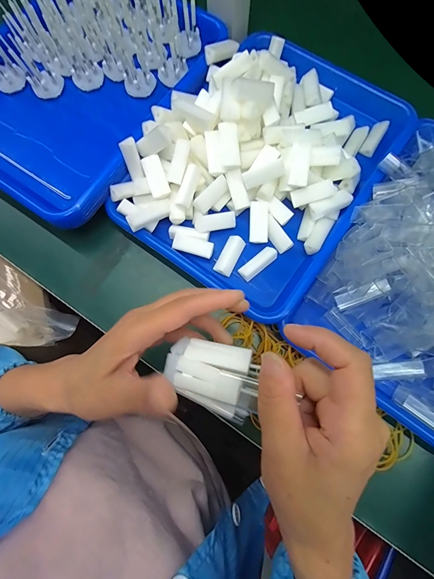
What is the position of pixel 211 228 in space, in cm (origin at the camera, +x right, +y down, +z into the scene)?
(-0.6, -6.9, 33.7)

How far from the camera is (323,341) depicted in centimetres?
16.0

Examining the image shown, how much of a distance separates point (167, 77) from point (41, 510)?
453 millimetres

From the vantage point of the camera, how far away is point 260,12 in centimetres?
59.5

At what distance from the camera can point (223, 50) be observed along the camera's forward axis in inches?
13.77

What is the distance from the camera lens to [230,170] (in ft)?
1.089

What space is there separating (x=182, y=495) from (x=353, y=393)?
26.3 cm

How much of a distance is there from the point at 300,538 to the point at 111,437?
21.9cm

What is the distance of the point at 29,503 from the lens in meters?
0.199

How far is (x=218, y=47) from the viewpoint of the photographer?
0.347 meters

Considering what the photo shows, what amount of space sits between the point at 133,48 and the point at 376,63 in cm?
59.0

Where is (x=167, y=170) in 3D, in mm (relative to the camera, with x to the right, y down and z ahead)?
(-55, -133, 330)

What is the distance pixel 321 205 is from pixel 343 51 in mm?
574

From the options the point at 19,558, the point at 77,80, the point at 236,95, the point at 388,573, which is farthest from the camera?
the point at 388,573

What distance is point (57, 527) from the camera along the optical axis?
19.9cm

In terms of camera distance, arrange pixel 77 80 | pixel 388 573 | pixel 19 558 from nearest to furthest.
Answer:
pixel 19 558, pixel 77 80, pixel 388 573

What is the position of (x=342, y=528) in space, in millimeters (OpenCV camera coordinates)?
(70, 133, 165)

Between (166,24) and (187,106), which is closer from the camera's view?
(187,106)

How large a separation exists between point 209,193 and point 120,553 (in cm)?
32.4

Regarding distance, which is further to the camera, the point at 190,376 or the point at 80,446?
the point at 80,446

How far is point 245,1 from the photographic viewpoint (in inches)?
14.38

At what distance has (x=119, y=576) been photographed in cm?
19.5
